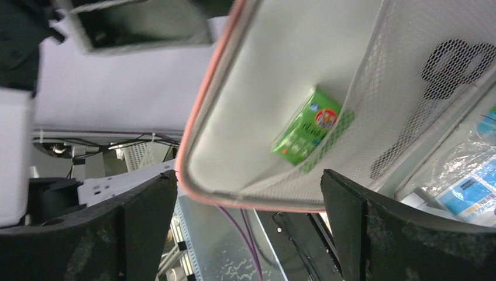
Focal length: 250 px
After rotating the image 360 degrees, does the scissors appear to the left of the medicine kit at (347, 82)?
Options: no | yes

no

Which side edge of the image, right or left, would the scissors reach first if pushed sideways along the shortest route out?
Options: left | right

right

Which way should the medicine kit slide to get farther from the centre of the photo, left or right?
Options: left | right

right

